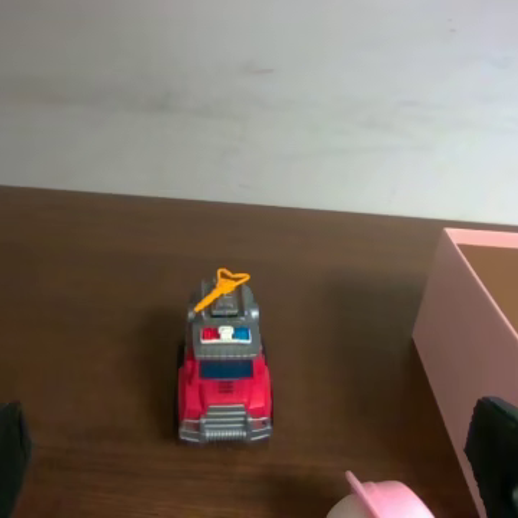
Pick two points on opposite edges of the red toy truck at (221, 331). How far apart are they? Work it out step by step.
Real span ≈ 10.6 cm
Endpoints: (219, 269), (225, 439)
Span in pixels = √((225 − 219)² + (439 − 269)²) = 170 px
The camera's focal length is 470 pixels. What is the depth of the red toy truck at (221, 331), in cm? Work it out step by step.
Distance from the camera = focal length × real span ÷ span in pixels = 470 × 10.6 ÷ 170 = 29.3 cm
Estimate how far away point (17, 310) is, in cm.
40.4
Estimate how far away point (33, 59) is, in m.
0.570
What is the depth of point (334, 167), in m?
0.605
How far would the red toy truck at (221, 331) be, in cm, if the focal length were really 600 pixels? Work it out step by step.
Distance from the camera = focal length × real span ÷ span in pixels = 600 × 10.6 ÷ 170 = 37.4 cm
